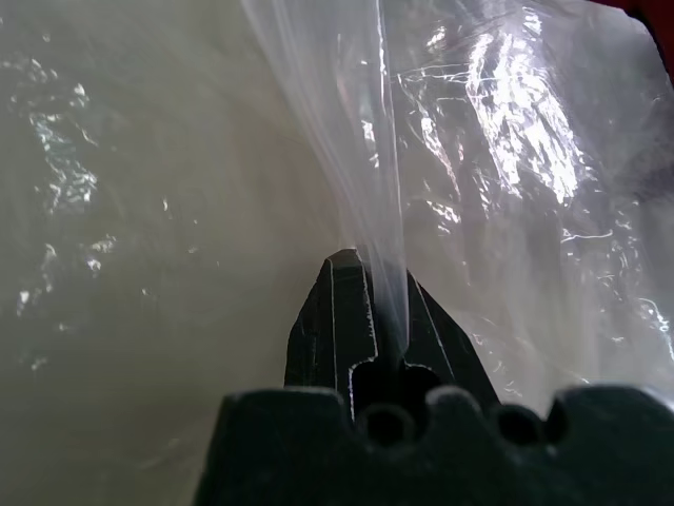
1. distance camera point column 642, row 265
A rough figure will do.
18 cm.
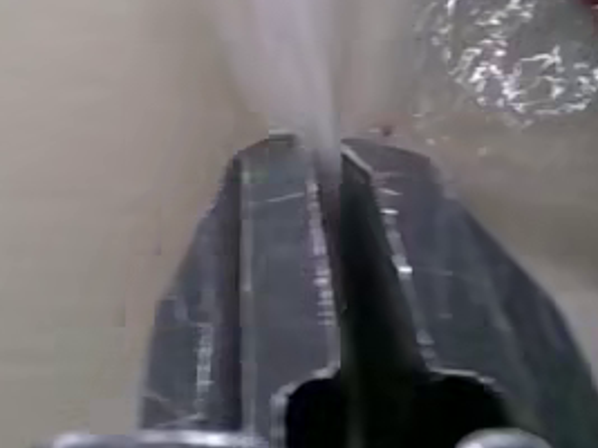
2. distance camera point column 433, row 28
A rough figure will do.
12 cm.
